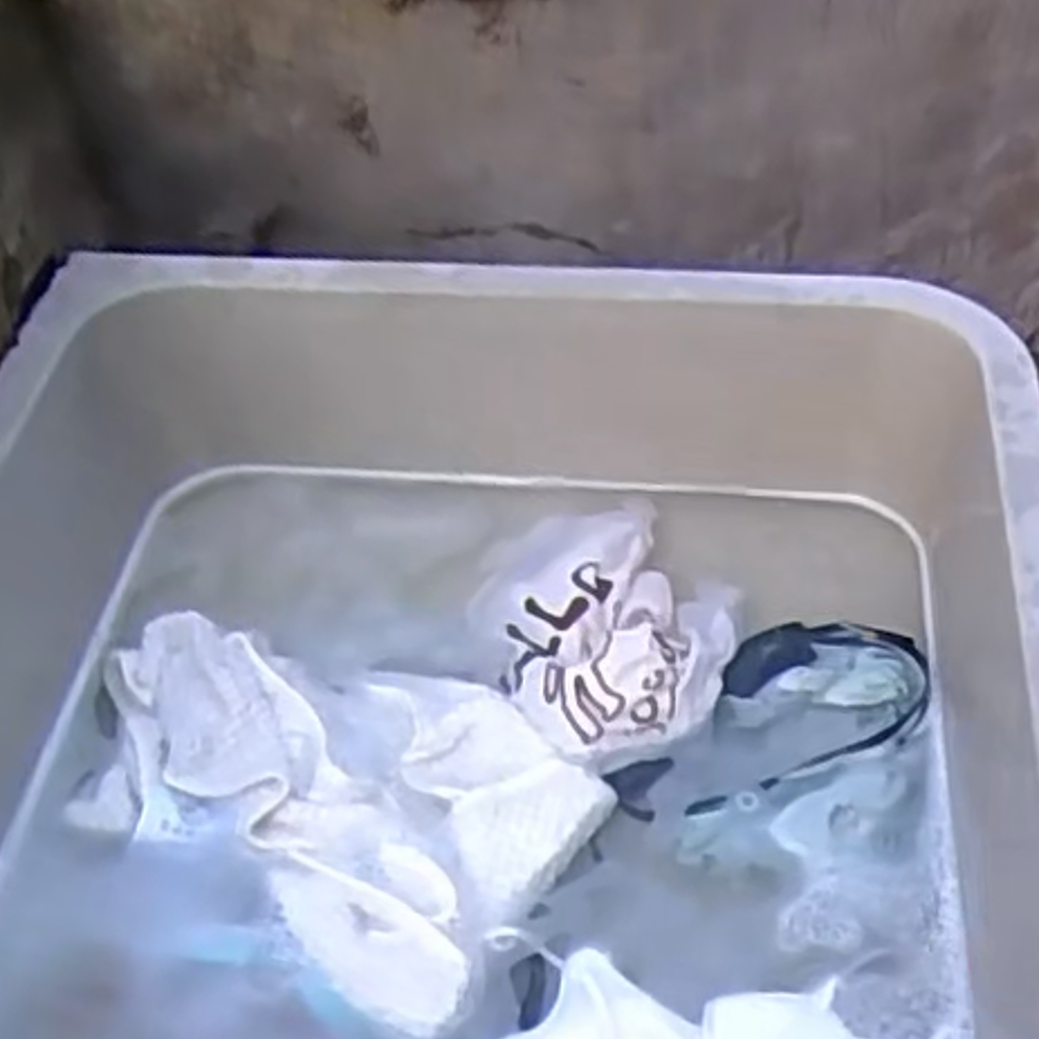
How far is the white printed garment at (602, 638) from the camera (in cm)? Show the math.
Edge pixels: (507, 544), (697, 730)
Physical size ≈ 15.9 cm
Size in the image = sqrt((697 - 507)^2 + (730 - 544)^2) = 266 px
Focal length ≈ 1370 px
Distance from the camera = focal length * physical size / size in the image = 1370 * 15.9 / 266 = 81.9 cm
